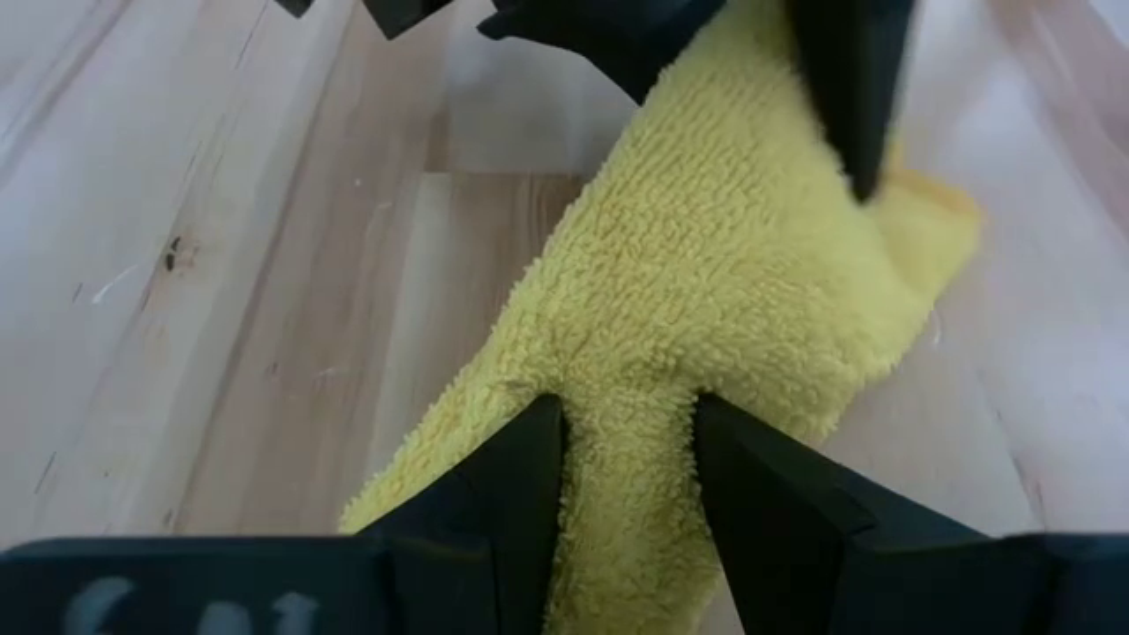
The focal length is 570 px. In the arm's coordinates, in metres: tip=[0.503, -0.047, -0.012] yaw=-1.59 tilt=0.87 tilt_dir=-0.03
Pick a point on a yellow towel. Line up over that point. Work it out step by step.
Yellow towel: pixel (718, 281)
Where the gripper would land: (622, 423)
Offset right in the image ≈ 0.019 m
Offset up in the image ≈ 0.024 m
Image right, in the arm's axes = (cos(yaw), sin(yaw)) = (cos(-1.59), sin(-1.59)) = (-0.019, -1.000)
Image up, in the arm's axes = (-sin(yaw), cos(yaw)) = (1.000, -0.019)
Move = offset right · image right + offset up · image up = 0.019 · (-0.019, -1.000) + 0.024 · (1.000, -0.019) = (0.024, -0.019) m
Target = tip + move = (0.503, -0.047) + (0.024, -0.019) = (0.527, -0.066) m
Length of the move = √(0.024² + (-0.019)²) = 0.031 m
Lined up before the move (within 0.02 m)? 0.031 ≥ 0.02, so no
